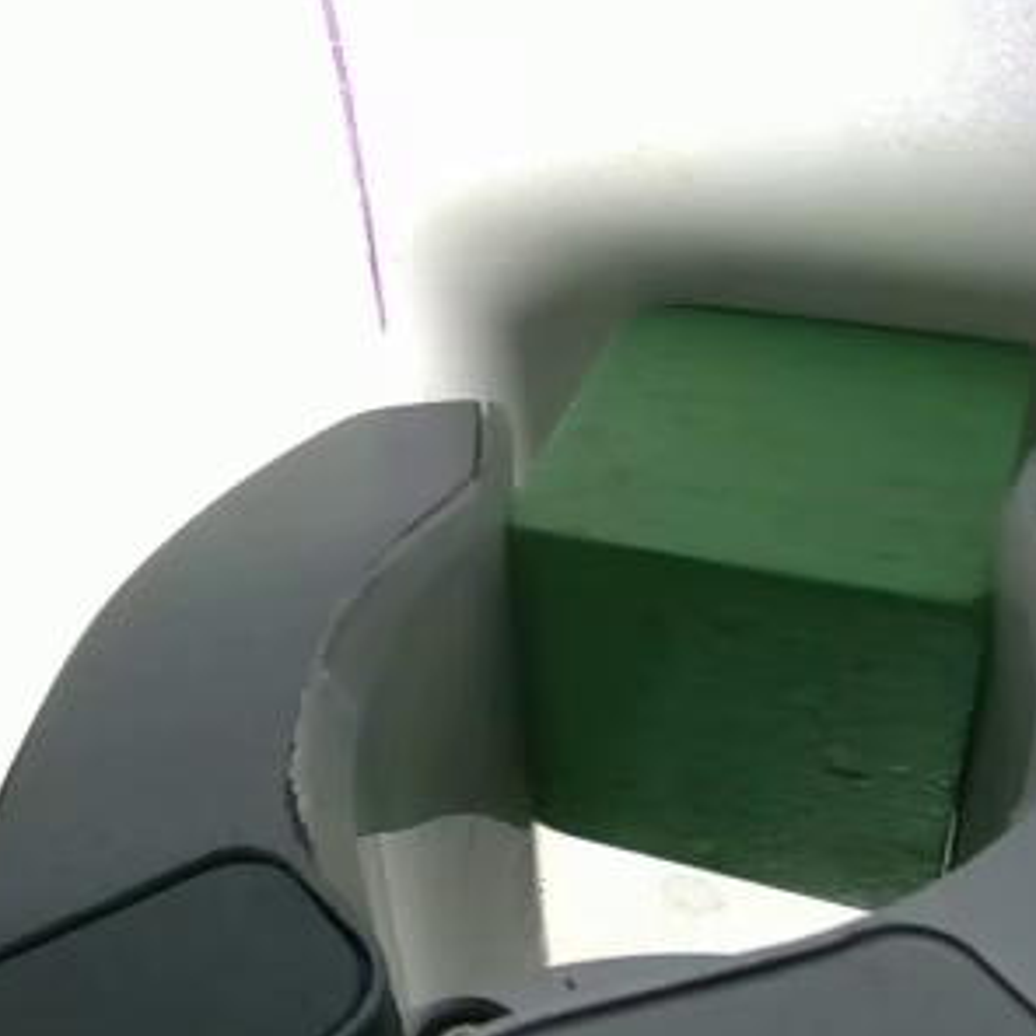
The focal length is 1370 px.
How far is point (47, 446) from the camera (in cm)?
19.7
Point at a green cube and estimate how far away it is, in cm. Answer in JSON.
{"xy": [754, 523], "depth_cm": 10.8}
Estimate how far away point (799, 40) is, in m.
0.120
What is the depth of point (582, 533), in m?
0.108
